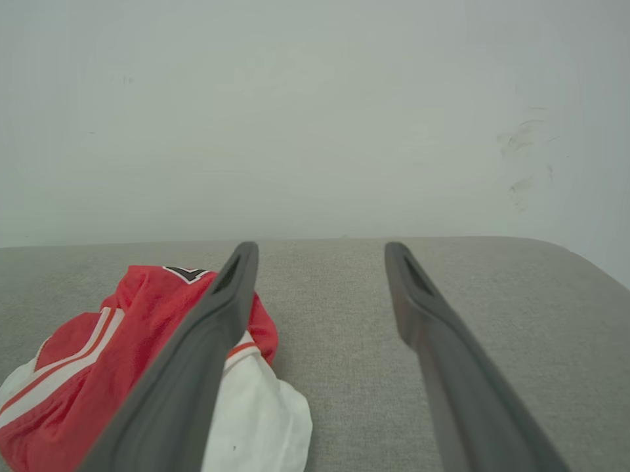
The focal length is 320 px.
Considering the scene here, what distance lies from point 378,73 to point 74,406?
1.971ft

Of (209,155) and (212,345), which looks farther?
(209,155)

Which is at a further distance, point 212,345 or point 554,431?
point 554,431

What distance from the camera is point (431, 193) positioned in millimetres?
647

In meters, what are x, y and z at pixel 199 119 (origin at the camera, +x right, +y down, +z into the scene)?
(-0.224, -0.227, 0.619)

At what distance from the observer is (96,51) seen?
58.0 centimetres

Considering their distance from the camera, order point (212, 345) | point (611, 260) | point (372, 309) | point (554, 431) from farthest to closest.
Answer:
point (611, 260)
point (372, 309)
point (554, 431)
point (212, 345)

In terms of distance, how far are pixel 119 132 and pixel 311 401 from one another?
65.2 centimetres

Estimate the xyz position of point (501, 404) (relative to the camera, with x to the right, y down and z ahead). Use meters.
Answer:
(0.034, 0.031, 0.058)

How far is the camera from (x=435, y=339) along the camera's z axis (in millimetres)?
73

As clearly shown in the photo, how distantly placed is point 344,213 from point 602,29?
0.545 m

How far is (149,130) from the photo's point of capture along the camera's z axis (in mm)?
634

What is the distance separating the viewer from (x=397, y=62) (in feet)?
1.817

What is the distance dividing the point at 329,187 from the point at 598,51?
0.525 meters

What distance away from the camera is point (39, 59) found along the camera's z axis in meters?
0.591

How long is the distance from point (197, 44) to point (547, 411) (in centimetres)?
69.3

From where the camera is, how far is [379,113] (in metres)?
0.592

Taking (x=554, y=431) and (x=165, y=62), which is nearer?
(x=554, y=431)

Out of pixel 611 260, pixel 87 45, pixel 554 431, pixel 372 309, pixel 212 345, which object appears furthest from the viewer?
pixel 611 260

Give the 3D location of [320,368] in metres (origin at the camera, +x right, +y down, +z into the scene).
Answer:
(0.005, 0.109, 0.265)

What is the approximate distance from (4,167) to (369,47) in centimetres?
82.0

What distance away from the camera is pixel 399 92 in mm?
573

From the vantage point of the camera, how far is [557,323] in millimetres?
304
